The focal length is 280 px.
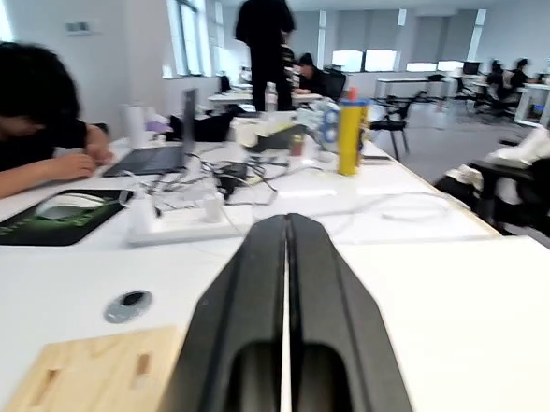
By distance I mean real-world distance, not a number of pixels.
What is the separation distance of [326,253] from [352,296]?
0.014 metres

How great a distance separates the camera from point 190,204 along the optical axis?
681mm

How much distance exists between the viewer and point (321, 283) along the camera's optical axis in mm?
64

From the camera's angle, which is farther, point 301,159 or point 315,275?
point 301,159

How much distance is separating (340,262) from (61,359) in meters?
0.338

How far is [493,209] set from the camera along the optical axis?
1.262m

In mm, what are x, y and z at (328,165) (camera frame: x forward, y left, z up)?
(920, -174, 130)

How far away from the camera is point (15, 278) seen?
0.442 meters

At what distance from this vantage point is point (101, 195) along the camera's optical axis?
2.442 ft

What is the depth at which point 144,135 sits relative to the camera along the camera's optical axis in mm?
1263

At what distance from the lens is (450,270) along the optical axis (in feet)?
1.370

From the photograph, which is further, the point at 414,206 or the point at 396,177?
the point at 396,177

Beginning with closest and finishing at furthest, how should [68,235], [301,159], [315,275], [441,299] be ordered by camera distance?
[315,275]
[441,299]
[68,235]
[301,159]

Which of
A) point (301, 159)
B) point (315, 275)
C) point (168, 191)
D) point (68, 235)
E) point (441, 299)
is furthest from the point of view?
point (301, 159)

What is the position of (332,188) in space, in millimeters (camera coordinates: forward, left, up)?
(736, -149, 46)

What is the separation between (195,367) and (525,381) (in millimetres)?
355

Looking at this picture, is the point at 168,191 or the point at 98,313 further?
the point at 168,191

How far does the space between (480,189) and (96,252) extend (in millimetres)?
1443

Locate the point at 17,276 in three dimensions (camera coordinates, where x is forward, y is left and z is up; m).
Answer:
(0.447, 0.407, -0.111)

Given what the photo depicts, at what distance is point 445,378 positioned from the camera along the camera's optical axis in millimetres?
269

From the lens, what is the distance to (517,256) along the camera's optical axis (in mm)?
440

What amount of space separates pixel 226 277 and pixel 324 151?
964 mm

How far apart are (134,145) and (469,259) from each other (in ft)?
4.160
